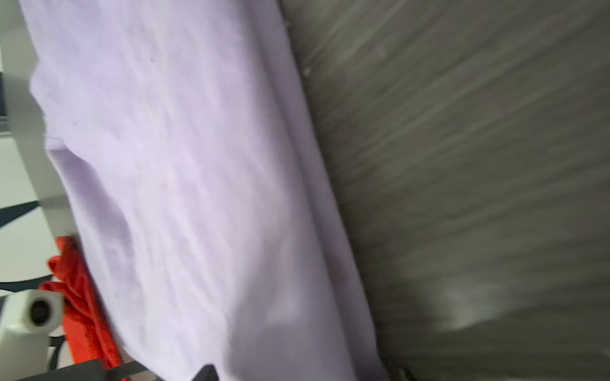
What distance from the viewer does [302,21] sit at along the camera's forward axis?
79mm

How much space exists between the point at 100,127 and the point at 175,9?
0.260 ft

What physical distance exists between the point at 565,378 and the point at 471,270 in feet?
0.083

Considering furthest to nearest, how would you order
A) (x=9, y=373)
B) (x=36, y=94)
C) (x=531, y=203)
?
(x=9, y=373), (x=36, y=94), (x=531, y=203)

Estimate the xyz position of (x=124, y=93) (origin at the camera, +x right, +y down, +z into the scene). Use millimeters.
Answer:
(-65, -32, 114)

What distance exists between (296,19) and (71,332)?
21.48 inches

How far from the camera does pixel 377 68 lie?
0.072 metres

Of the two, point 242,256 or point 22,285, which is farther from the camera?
point 22,285

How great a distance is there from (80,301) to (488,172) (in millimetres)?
504

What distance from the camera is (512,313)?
0.214 ft

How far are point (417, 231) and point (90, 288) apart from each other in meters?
0.467

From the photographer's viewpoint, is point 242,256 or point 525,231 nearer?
point 525,231

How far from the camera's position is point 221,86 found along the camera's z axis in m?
0.078

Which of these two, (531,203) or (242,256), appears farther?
(242,256)

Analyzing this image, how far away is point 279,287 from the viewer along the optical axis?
0.286 feet

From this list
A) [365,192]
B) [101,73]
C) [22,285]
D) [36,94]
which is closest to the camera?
[365,192]

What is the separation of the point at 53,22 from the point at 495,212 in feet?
0.593

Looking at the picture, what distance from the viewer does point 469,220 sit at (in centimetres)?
6.7

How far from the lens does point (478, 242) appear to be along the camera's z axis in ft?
0.220

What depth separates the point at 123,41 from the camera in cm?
10.5

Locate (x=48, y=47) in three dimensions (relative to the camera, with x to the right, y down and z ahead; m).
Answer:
(-0.119, -0.062, 0.148)

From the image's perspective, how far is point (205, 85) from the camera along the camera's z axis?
3.14 inches

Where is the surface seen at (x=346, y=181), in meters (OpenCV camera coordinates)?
(0.011, -0.002, 0.085)
